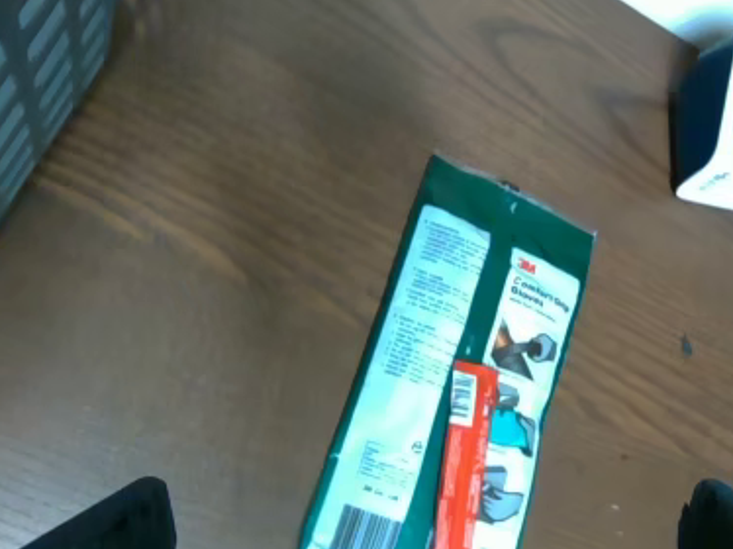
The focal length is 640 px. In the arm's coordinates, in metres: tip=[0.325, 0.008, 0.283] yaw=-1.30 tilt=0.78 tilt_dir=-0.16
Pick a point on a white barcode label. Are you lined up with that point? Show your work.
White barcode label: pixel (367, 532)
Where the gripper would land if lowered straight down: (220, 460)
Gap right in the picture: about 0.084 m
Gap up in the picture: about -0.039 m
Picture right, in the arm's axes = (cos(yaw), sin(yaw)) = (cos(-1.30), sin(-1.30)) = (0.267, -0.964)
Picture up, in the arm's axes = (-sin(yaw), cos(yaw)) = (0.964, 0.267)
Move = gap right * picture right + gap up * picture up = 0.084 * (0.267, -0.964) + (-0.039) * (0.964, 0.267) = (-0.015, -0.091) m
Goal = tip + move = (0.325, 0.008) + (-0.015, -0.091) = (0.310, -0.083) m
Distance to move = sqrt((-0.015)^2 + (-0.091)^2) = 0.092 m
Lined up (within 0.02 m)? 0.092 >= 0.02, so no
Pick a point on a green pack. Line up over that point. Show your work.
Green pack: pixel (488, 269)
Where the gripper would land if lowered straight down: (220, 460)
Gap right in the picture: about 0.162 m
Gap up in the picture: about 0.126 m
Picture right, in the arm's axes = (cos(yaw), sin(yaw)) = (cos(-1.30), sin(-1.30)) = (0.267, -0.964)
Picture up, in the arm's axes = (-sin(yaw), cos(yaw)) = (0.964, 0.267)
Move = gap right * picture right + gap up * picture up = 0.162 * (0.267, -0.964) + 0.126 * (0.964, 0.267) = (0.165, -0.123) m
Goal = tip + move = (0.325, 0.008) + (0.165, -0.123) = (0.490, -0.115) m
Distance to move = sqrt(0.165^2 + (-0.123)^2) = 0.206 m
Already lined up (within 0.02 m)? 0.206 >= 0.02, so no
